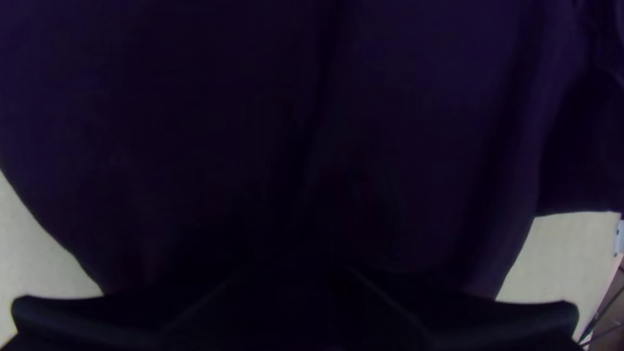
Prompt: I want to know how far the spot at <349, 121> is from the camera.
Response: Around 9 centimeters.

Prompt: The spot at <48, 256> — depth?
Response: Approximately 8 centimeters.

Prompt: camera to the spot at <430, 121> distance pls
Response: Approximately 9 centimeters.

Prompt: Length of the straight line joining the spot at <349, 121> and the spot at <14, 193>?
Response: The distance is about 11 centimeters.

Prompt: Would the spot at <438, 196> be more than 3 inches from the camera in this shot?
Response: Yes

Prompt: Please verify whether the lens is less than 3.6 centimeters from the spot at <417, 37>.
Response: No

